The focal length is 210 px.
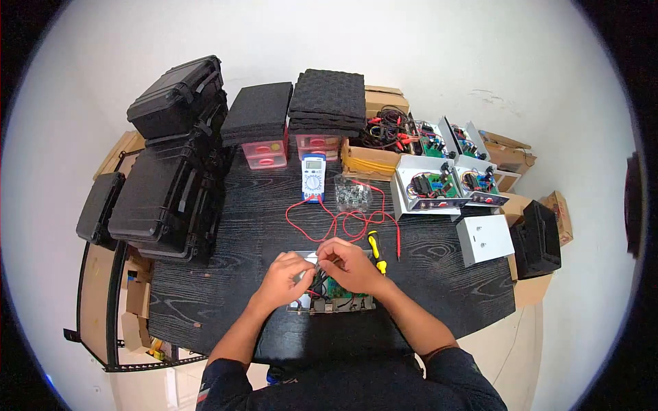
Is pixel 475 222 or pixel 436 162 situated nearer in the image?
pixel 475 222

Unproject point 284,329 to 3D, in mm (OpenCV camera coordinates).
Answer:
(-88, 305, 446)

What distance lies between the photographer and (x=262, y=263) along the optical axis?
1.752ft

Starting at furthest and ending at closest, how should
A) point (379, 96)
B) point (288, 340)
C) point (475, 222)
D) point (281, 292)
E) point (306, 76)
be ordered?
point (379, 96) → point (306, 76) → point (475, 222) → point (288, 340) → point (281, 292)

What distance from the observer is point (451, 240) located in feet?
1.82

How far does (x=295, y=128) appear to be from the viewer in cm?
54.7

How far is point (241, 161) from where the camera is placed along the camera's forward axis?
718mm

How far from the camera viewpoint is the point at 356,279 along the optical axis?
36.8 centimetres

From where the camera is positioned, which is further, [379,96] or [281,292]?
[379,96]

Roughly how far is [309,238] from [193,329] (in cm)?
43.2

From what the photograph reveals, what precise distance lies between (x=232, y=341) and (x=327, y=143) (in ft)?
1.96

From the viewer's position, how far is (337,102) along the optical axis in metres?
0.51

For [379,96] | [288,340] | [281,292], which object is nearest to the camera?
[281,292]

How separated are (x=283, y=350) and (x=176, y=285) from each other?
364mm

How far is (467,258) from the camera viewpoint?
19.60 inches

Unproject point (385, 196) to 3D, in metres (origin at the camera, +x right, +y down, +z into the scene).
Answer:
(0.199, -0.026, 0.625)

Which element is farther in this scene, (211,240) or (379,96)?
(379,96)

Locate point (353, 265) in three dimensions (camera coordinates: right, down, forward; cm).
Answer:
(6.1, 11.1, 37.4)

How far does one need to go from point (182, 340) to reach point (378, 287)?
55.7 centimetres

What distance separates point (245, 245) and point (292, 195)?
0.679 ft

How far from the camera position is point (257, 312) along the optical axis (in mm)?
358

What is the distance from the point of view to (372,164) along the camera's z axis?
600 millimetres

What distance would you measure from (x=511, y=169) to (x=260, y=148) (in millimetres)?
1907
